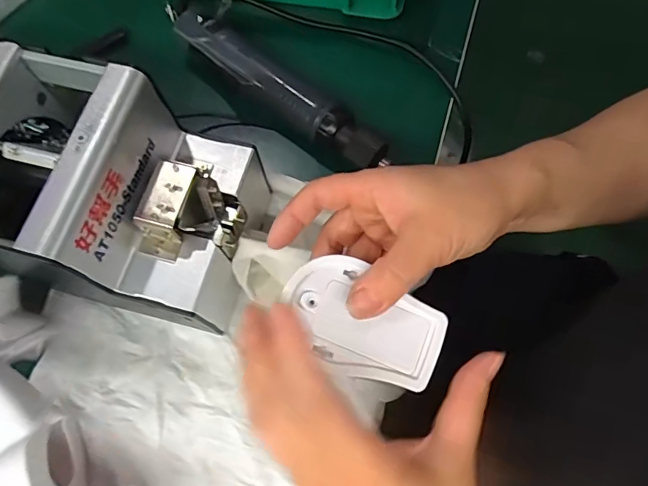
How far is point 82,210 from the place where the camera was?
263mm

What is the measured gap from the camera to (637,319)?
0.373 m

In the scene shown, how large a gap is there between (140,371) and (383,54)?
1.144 feet

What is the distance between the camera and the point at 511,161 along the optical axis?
27.9 cm

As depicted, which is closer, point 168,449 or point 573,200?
point 573,200

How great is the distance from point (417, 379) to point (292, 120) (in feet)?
0.835

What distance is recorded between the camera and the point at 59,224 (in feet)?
0.841

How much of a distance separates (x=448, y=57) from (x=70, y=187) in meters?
0.345

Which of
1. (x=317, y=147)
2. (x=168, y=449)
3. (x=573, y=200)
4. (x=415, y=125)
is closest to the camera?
(x=573, y=200)

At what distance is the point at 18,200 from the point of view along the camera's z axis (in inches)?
12.42

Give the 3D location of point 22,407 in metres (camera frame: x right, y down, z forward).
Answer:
(-0.176, 0.096, 0.278)

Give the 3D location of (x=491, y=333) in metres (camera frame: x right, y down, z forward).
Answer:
(0.146, 0.079, 0.406)

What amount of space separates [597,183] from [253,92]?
0.282 meters

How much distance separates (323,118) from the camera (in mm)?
395

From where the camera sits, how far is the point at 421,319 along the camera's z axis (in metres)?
0.258

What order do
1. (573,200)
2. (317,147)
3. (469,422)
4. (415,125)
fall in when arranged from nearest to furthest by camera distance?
(469,422) < (573,200) < (317,147) < (415,125)

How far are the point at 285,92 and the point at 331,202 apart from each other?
0.168 meters

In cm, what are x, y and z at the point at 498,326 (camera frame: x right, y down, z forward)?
(15.1, 7.3, 40.6)

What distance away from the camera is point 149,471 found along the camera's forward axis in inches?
13.40

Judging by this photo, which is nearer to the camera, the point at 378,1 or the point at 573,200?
the point at 573,200

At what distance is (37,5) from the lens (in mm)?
494

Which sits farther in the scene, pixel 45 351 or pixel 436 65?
pixel 436 65

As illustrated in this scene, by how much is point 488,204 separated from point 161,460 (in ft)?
0.940
